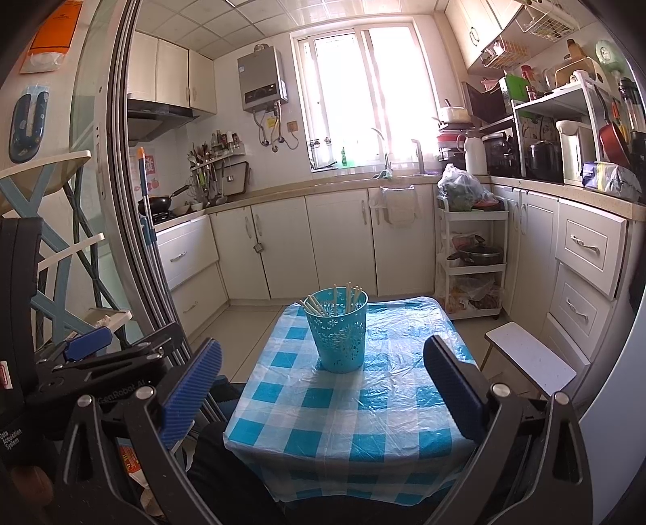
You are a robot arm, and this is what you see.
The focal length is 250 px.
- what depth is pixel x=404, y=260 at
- 1.40 m
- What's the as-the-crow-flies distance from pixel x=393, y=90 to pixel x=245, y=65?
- 1.20 m
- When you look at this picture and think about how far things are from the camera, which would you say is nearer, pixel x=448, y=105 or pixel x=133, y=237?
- pixel x=133, y=237
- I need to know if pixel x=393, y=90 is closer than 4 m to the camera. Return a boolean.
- true
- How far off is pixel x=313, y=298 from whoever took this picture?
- 0.53 m
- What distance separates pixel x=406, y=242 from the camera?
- 1.36 m
